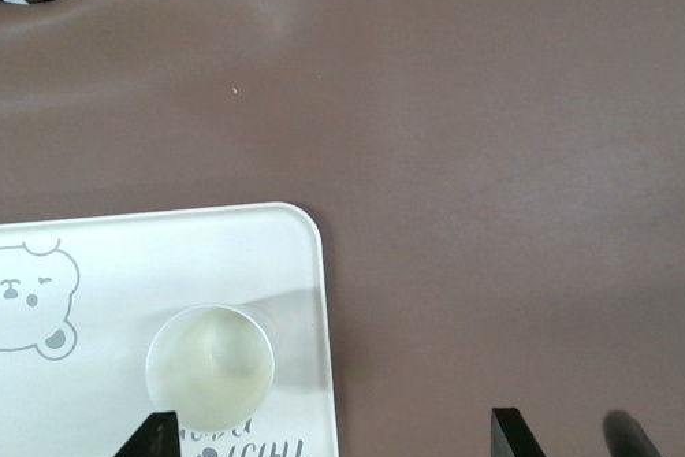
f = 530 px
### Would a leftward sideways sweep of the gripper, in the camera's view, be the direction that could clip the white IKEA cup?
yes

### Suppose the lens faces north horizontally: is the white IKEA cup more to the west or east of the image centre?
west

